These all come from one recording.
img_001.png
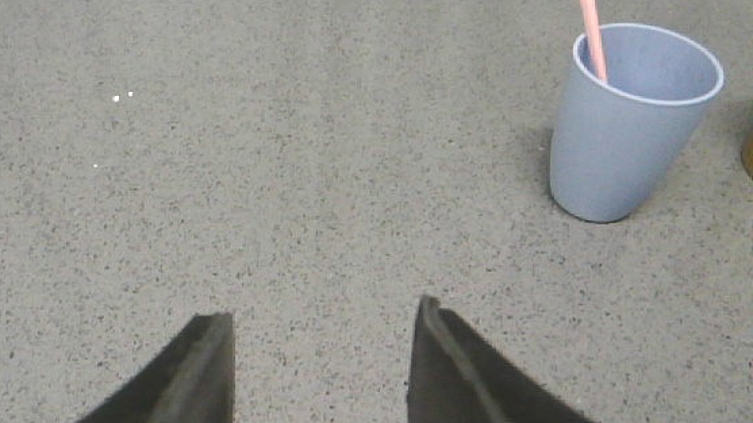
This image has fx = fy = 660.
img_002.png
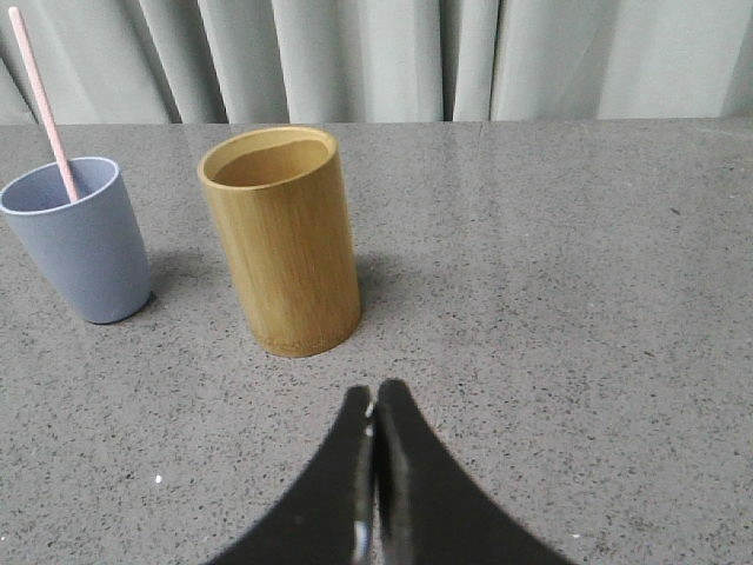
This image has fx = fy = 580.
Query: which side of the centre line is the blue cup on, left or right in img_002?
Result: left
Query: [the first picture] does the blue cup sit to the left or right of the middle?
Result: right
